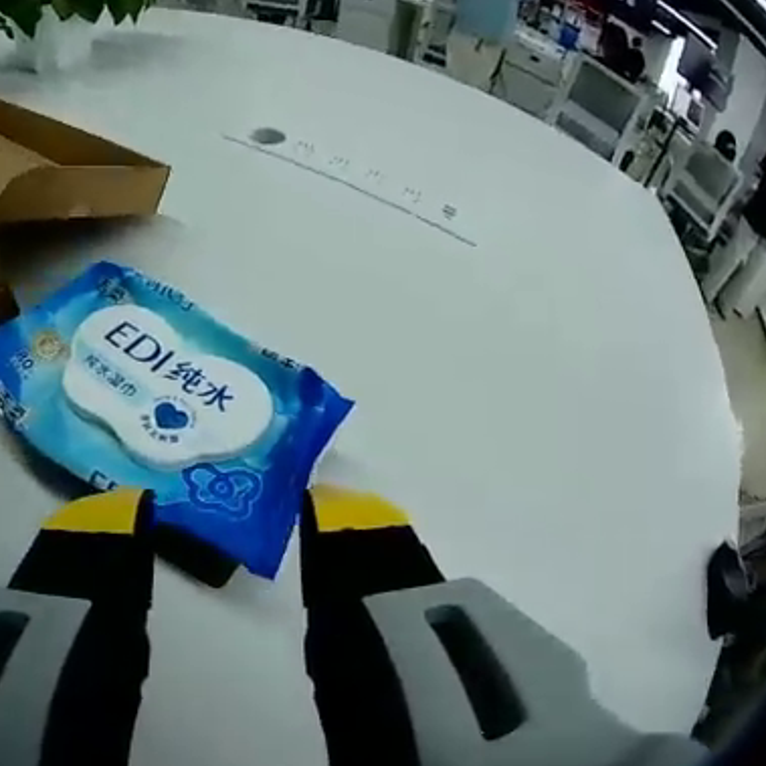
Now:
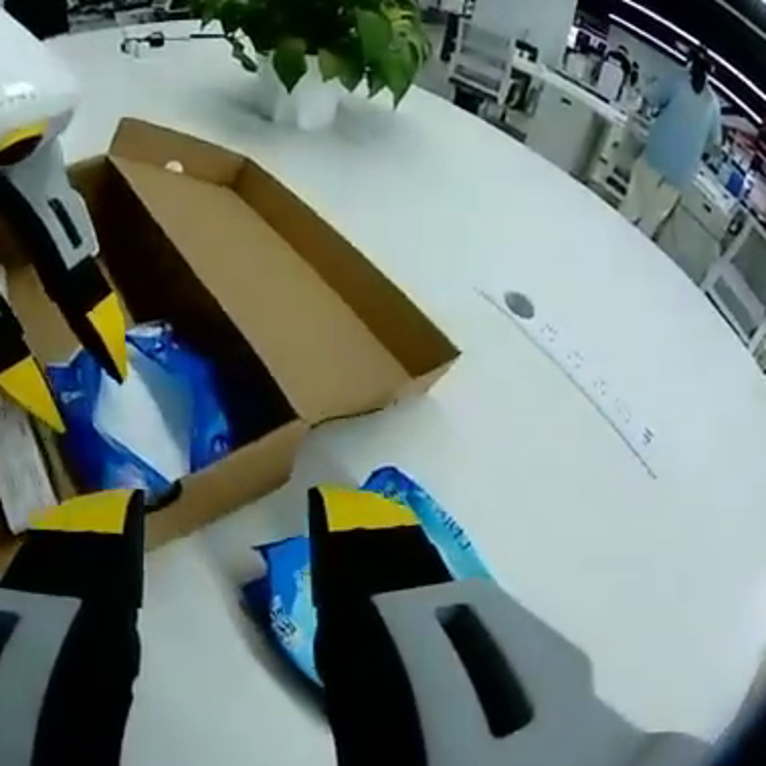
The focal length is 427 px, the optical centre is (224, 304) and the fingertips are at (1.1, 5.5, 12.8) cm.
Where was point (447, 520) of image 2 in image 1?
[163, 290]
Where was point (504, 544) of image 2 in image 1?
[243, 311]
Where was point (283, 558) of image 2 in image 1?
out of view
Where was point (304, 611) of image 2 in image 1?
[35, 397]
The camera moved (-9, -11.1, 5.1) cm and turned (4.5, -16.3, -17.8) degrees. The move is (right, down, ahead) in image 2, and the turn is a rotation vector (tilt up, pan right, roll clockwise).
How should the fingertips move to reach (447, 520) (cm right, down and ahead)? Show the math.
Match in image 1: (163, 290)
Lens distortion: too large to triangulate
Estimated depth ~ 19.5 cm
Right of the camera ~ 12.6 cm
Down from the camera ~ 12.3 cm
Offset = (right, down, depth) - fingertips = (12.6, 12.3, 19.5) - (1.1, 5.5, 12.8) = (11.5, 6.8, 6.7) cm
Between the fingers? no
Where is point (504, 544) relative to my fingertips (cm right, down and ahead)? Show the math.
Match in image 1: (243, 311)
Lens distortion: too large to triangulate
Estimated depth ~ 20.9 cm
Right of the camera ~ 19.0 cm
Down from the camera ~ 16.4 cm
Offset = (right, down, depth) - fingertips = (19.0, 16.4, 20.9) - (1.1, 5.5, 12.8) = (17.9, 10.9, 8.1) cm
Between the fingers? no
